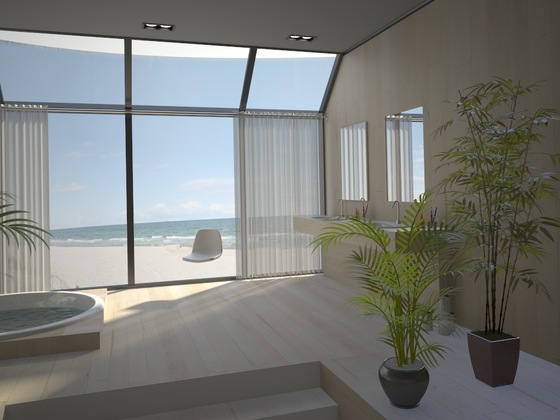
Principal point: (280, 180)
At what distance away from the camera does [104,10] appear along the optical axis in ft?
14.2

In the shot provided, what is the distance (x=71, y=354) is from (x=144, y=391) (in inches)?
34.8

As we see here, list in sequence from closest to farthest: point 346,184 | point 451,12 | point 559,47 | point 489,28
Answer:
1. point 559,47
2. point 489,28
3. point 451,12
4. point 346,184

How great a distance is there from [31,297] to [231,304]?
1.96 m

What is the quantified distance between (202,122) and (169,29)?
37.2 feet

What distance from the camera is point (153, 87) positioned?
51.8 feet

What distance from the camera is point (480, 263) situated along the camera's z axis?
272 cm

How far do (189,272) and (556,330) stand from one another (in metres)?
13.9

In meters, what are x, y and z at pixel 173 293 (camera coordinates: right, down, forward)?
(-1.18, 1.24, 5.35)

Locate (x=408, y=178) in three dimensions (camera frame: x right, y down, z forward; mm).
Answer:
(1216, -28, 4571)

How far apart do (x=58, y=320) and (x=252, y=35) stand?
333 cm

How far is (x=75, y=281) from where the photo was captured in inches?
583

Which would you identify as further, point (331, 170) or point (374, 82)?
point (331, 170)

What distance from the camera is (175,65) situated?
1598 cm

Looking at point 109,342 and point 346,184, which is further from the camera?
point 346,184

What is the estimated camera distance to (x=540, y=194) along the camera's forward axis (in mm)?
2646

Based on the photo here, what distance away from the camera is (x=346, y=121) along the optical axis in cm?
581

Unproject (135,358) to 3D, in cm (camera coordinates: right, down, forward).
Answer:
(-99, 121, 330)

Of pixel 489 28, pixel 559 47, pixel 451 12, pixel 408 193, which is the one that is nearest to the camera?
pixel 559 47

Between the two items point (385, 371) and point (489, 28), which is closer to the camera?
point (385, 371)

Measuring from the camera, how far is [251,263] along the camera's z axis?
19.7 feet

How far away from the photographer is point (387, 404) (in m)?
2.52

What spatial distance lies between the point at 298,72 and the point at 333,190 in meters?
10.9
